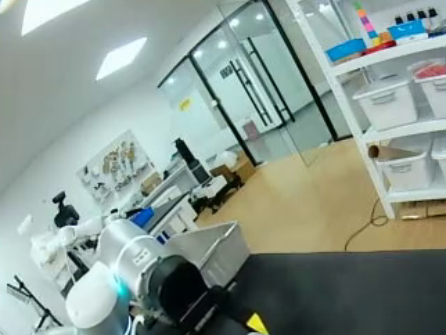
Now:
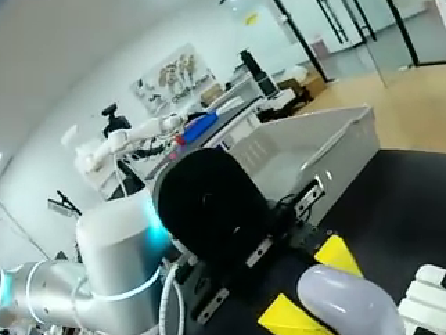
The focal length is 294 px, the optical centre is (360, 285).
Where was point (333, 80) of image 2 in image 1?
[261, 163]
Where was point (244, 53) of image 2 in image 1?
[178, 141]
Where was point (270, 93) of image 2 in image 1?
[204, 181]
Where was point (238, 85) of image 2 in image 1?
[175, 173]
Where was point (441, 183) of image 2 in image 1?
[279, 281]
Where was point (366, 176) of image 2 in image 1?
[237, 280]
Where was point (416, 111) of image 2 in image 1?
[332, 188]
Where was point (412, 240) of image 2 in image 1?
hidden
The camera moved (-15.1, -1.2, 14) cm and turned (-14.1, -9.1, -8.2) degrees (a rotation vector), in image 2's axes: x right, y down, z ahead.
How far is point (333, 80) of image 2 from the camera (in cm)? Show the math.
Match in image 1: (261, 163)
Lens distortion: too large to triangulate
Depth ≈ 340.3 cm
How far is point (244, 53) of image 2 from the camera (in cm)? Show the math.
Match in image 1: (178, 141)
Lens distortion: too large to triangulate
Depth ≈ 254.4 cm
